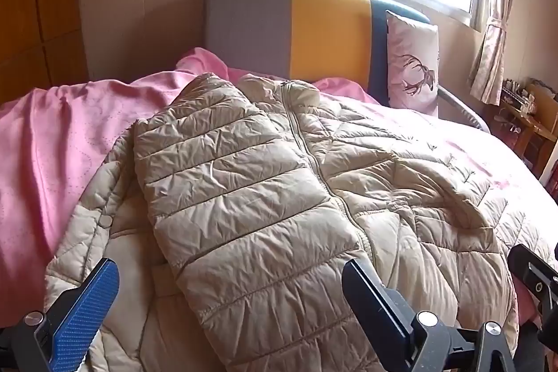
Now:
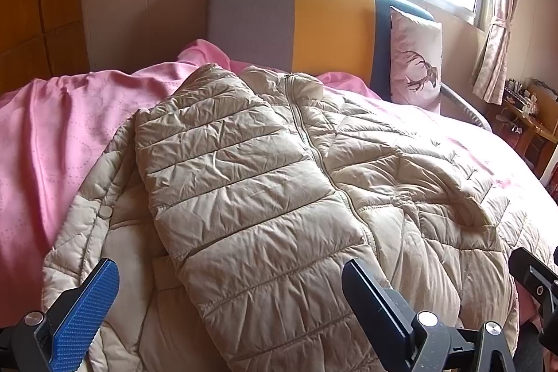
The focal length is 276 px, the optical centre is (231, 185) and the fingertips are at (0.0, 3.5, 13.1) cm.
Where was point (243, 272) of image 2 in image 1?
[240, 279]
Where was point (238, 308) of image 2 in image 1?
[236, 314]
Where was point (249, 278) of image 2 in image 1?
[246, 284]
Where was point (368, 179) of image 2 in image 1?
[364, 184]
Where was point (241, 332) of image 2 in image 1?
[239, 337]
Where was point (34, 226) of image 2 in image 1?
[35, 235]
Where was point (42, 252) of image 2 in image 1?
[44, 260]
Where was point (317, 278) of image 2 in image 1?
[313, 284]
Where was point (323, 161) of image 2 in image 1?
[320, 168]
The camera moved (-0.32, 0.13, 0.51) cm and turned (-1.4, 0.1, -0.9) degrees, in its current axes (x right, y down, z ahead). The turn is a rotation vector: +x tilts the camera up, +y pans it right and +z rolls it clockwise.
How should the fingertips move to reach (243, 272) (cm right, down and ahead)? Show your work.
Same point in image 1: (240, 279)
Lens distortion: small
Corrected for the turn = (240, 279) rotated by (1.4, -0.1, 0.9) degrees = (238, 272)
Disparity in x = 238 - 243 = -5 px, too small to triangulate
Depth by eye: about 18.7 cm
Right of the camera: about 0.8 cm
Down from the camera: about 6.1 cm
From the fingertips = (right, down, depth) - fingertips = (0.8, 6.1, 18.7) - (0.0, 3.5, 13.1) = (0.8, 2.6, 5.6) cm
If I closed now, would that point be between the fingertips? no
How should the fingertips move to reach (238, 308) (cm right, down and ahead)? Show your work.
Same point in image 1: (236, 314)
Lens distortion: small
Corrected for the turn = (236, 314) rotated by (1.4, -0.1, 0.9) degrees = (234, 306)
Disparity in x = 234 - 238 = -4 px, too small to triangulate
Depth by eye: about 18.0 cm
Right of the camera: about 0.5 cm
Down from the camera: about 8.6 cm
From the fingertips = (right, down, depth) - fingertips = (0.5, 8.6, 18.0) - (0.0, 3.5, 13.1) = (0.5, 5.1, 4.9) cm
If I closed now, would that point be between the fingertips? no
